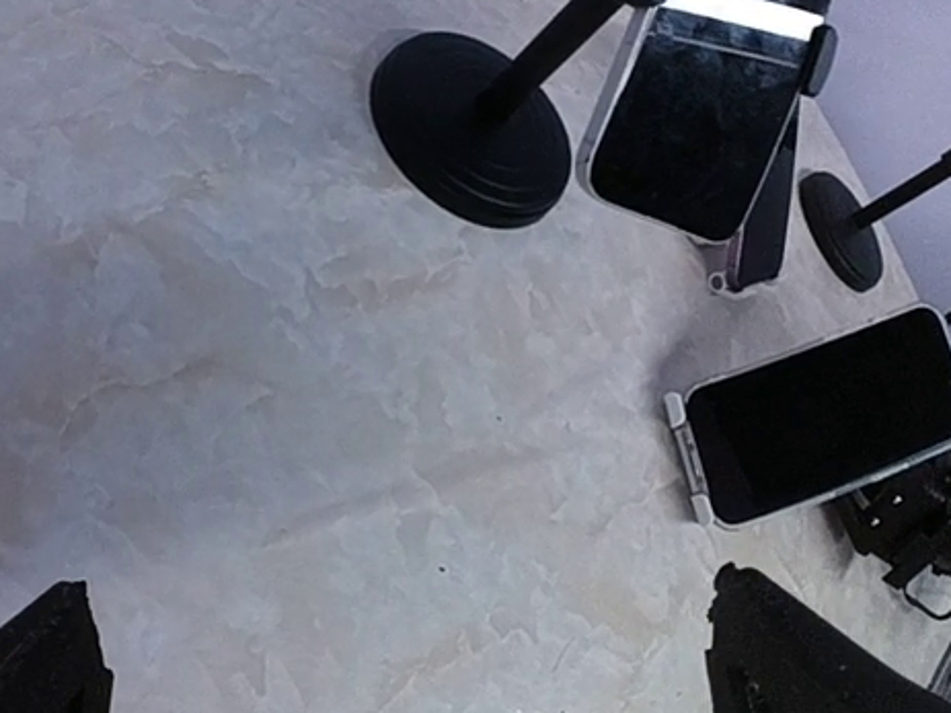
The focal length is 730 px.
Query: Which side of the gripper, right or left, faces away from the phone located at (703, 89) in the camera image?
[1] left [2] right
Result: [1] left
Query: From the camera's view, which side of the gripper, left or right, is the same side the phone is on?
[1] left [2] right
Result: [2] right
